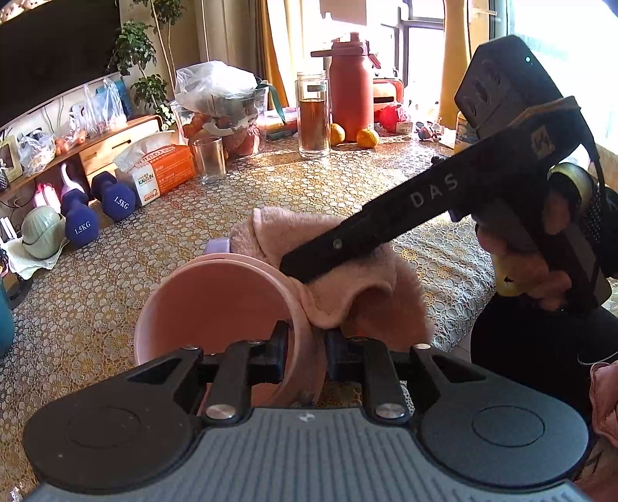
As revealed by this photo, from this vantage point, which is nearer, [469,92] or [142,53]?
[469,92]

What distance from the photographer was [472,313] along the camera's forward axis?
25.8cm

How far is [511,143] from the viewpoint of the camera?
9.3 cm

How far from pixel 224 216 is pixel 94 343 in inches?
9.60

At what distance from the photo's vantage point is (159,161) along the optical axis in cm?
43.4

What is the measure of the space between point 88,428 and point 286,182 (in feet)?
1.483

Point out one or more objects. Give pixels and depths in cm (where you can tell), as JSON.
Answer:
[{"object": "pink round container", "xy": [209, 305], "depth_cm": 16.0}, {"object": "glass", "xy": [211, 160]}, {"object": "gold lace cloth", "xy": [348, 193]}, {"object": "tissue box", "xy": [162, 174], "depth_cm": 44.5}, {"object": "red flask", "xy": [353, 85], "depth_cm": 54.3}, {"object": "tea jar", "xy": [313, 116], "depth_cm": 49.4}]

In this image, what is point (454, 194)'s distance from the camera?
0.107 m

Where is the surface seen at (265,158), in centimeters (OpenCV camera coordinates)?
(-8.2, -20.2, 56.4)

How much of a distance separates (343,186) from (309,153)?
0.460ft

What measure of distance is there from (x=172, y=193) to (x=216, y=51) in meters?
1.464

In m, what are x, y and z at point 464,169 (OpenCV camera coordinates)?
(0.065, -0.036, 0.103)

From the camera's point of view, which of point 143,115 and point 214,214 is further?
point 143,115

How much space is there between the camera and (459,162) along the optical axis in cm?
10.2

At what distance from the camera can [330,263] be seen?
0.140 m

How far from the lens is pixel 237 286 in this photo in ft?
0.508

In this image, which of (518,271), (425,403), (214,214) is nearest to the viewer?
(425,403)

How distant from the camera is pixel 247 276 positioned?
0.148 meters
